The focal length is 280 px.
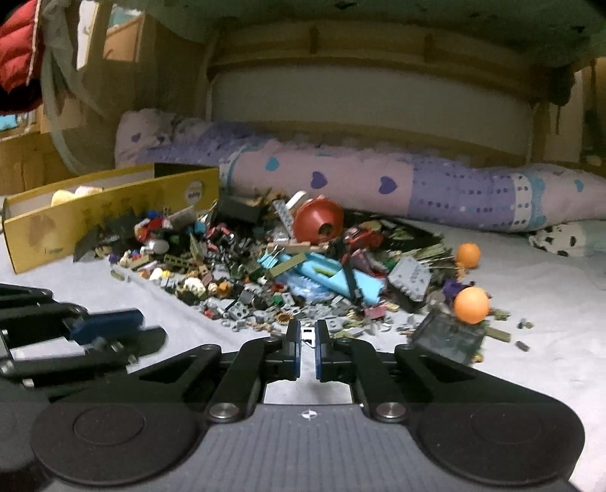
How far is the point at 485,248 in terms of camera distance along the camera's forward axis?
0.508m

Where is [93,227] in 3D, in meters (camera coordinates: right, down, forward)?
(-0.388, -0.060, 0.398)

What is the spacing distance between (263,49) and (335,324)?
166.0 centimetres

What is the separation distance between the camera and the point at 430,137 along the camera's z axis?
52.31 inches

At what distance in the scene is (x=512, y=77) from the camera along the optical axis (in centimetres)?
99.8

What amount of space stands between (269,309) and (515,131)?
1663mm

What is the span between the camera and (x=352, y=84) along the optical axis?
1.302 metres

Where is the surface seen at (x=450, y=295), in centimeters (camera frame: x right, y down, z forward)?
(16.3, 4.1, 29.8)

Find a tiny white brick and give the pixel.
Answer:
(308, 334)

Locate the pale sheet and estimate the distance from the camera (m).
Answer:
(549, 303), 0.301 m

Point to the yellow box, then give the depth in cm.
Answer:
(95, 220), 39.8 cm

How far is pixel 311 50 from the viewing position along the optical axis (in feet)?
4.004

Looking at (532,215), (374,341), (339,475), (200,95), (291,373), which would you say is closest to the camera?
(339,475)

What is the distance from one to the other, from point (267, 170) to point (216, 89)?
4.005 feet

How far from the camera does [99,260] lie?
0.360m

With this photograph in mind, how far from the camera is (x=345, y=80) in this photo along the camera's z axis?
1299mm

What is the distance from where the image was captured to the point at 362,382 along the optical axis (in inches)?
2.69

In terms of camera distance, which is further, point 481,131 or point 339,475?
point 481,131

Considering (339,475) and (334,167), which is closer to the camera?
(339,475)

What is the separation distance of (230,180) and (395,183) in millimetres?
443
